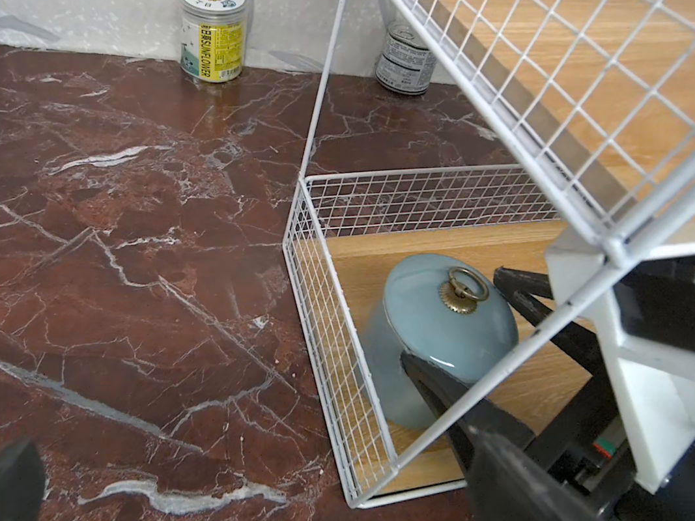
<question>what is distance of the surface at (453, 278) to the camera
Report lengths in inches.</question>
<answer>11.2in</answer>
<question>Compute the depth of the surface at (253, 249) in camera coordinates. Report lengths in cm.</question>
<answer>38.9cm</answer>
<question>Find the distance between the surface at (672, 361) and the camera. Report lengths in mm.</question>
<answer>168mm</answer>
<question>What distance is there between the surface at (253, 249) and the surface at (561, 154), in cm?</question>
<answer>29.2cm</answer>
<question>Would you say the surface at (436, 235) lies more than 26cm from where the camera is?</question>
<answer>Yes</answer>
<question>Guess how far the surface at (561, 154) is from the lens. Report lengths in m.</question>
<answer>0.136m</answer>
